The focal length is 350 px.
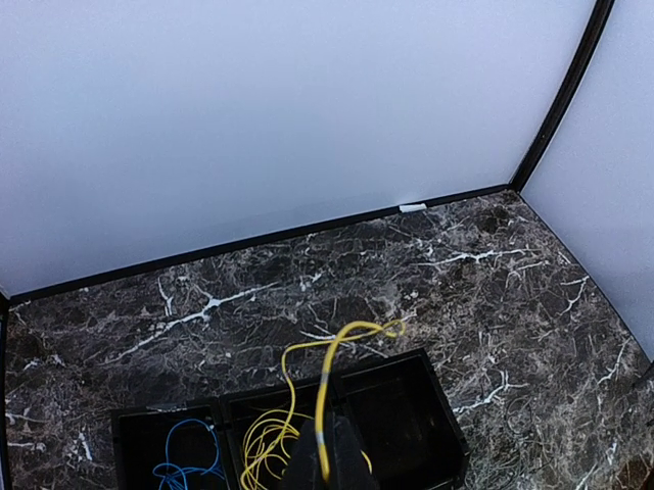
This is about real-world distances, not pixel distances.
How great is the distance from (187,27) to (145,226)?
295 millimetres

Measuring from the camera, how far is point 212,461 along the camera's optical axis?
33.8cm

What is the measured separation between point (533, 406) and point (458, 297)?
0.223m

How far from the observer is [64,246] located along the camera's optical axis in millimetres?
437

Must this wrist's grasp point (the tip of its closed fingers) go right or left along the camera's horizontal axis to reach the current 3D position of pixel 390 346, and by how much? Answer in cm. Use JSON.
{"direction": "right", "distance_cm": 10.0}

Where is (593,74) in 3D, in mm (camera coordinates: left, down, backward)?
(-619, -389, -553)

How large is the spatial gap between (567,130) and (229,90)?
0.765m

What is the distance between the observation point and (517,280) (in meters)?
0.592

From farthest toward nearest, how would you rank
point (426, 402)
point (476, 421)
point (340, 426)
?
point (476, 421) > point (426, 402) > point (340, 426)

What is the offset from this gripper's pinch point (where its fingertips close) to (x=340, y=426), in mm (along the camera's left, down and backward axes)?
(-3, -7, 8)

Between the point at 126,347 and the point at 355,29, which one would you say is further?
the point at 126,347

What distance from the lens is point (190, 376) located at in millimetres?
412

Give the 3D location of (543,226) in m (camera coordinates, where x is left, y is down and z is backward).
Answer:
(-0.532, -0.048, -0.715)

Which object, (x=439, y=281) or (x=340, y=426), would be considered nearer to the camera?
(x=340, y=426)

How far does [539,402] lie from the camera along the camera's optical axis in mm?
431

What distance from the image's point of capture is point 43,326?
0.411 meters

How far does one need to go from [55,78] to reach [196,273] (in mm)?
344

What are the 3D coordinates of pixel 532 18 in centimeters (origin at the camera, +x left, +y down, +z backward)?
(-38.5, -40.9, -45.5)

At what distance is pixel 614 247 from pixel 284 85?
0.782m

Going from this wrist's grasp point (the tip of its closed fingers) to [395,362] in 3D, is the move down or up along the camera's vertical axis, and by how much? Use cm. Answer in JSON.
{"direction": "down", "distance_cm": 7.8}

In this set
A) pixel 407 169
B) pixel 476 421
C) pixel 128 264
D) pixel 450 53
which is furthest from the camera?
pixel 407 169

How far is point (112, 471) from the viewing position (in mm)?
310

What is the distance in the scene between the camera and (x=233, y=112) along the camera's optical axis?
414 mm

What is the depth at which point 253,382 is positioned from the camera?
0.421m

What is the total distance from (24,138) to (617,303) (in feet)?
3.744

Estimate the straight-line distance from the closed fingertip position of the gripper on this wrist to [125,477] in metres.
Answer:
0.302
